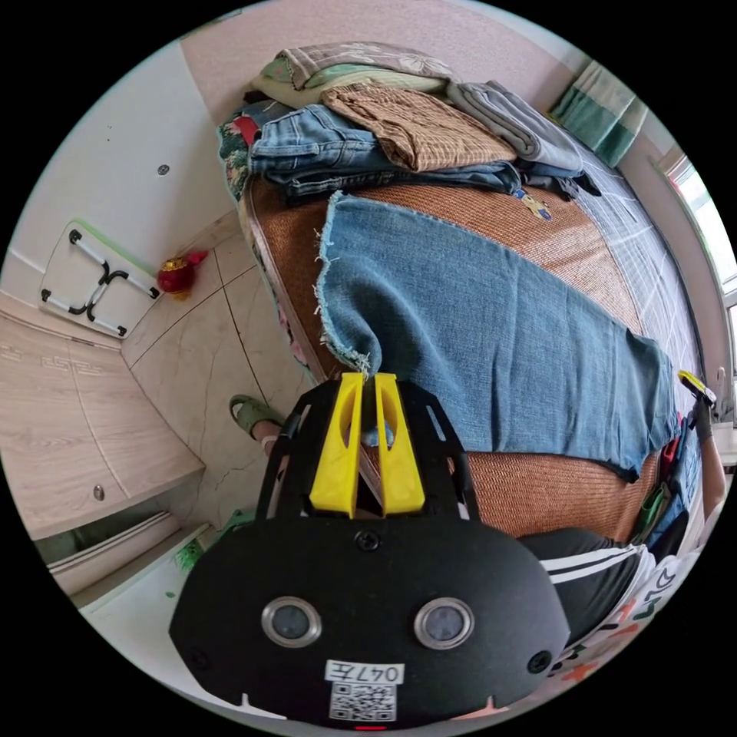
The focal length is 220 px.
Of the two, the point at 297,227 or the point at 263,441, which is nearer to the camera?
the point at 297,227

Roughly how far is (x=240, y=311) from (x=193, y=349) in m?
0.49

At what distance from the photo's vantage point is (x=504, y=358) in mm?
360

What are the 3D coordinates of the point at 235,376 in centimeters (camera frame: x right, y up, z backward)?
(-91.3, -1.0, -128.0)

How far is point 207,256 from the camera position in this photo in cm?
134.3

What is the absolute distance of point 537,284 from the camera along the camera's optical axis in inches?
15.13

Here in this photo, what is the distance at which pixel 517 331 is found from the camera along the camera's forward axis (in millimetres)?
368

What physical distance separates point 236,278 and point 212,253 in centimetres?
43.4

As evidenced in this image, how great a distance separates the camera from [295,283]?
0.38 metres

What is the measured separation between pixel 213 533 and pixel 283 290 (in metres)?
1.97

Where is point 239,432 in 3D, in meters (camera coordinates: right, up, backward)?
(-0.871, -0.380, -1.244)

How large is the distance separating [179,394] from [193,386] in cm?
17.6

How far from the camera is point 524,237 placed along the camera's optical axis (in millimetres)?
405

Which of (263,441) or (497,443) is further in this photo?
(263,441)

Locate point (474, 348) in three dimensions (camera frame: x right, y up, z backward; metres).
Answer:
(0.179, 0.046, -0.351)

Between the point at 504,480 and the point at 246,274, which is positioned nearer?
the point at 504,480

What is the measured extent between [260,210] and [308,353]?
0.38 m

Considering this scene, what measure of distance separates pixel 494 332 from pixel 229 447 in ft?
5.21

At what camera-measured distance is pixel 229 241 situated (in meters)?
1.35

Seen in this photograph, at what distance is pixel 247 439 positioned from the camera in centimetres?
124.2

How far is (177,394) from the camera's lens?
124.6cm
